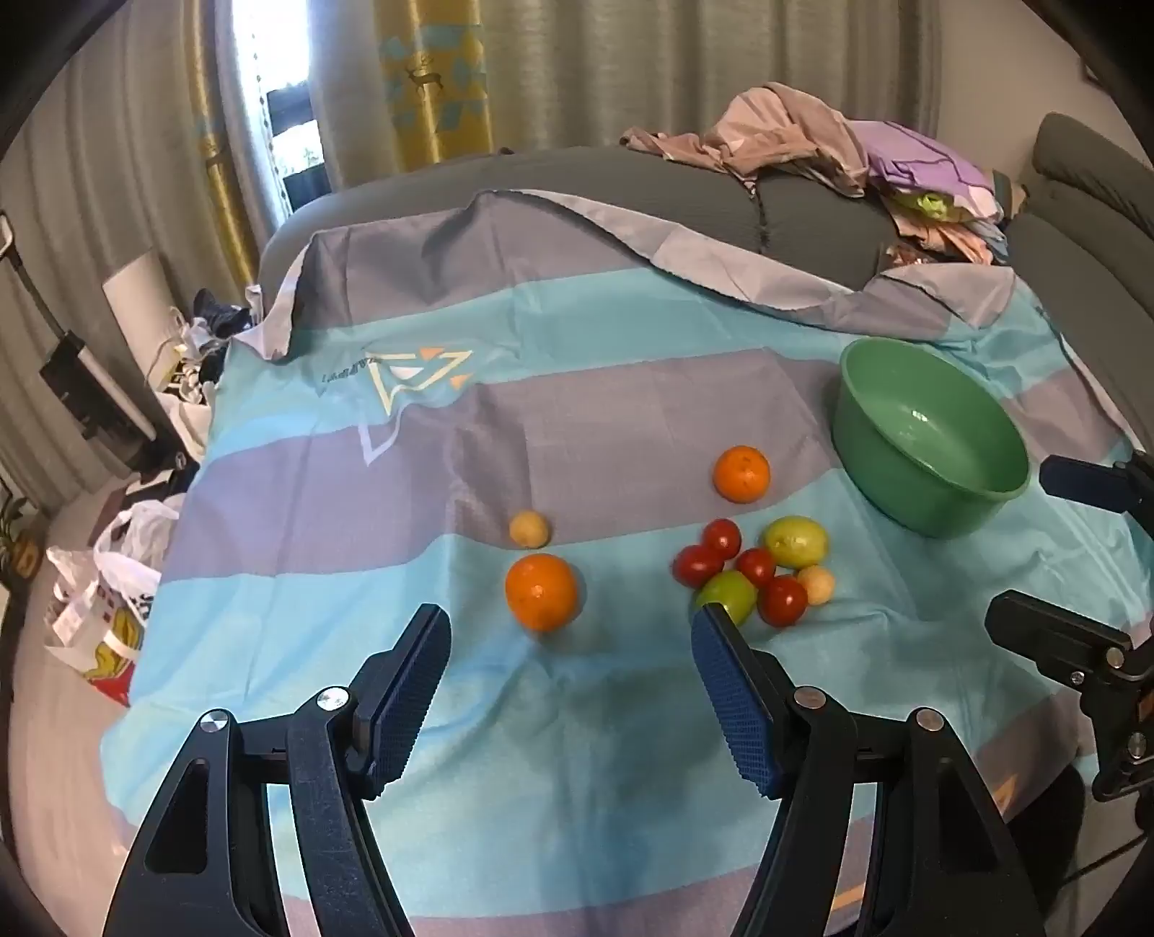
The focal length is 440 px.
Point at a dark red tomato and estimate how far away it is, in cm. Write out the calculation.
Pixel: (699, 561)
Opposite edges: (679, 582), (713, 548)
Size in the image = √((713 − 679)² + (582 − 548)²) = 48 px
True size ≈ 3.0 cm
Depth = focal length × true size / size in the image = 440 × 3.0 / 48 = 27.5 cm
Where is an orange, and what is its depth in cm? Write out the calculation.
Pixel: (542, 600)
Opposite edges: (542, 553), (542, 631)
Size in the image = 631 − 553 = 78 px
True size ≈ 4.5 cm
Depth = focal length × true size / size in the image = 440 × 4.5 / 78 = 25.4 cm
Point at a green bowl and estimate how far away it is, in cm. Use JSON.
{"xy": [923, 437], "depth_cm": 34.6}
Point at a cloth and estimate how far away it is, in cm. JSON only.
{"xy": [819, 148], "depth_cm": 42.9}
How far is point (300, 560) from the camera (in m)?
0.300
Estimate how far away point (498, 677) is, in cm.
21.2
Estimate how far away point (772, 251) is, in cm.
55.8
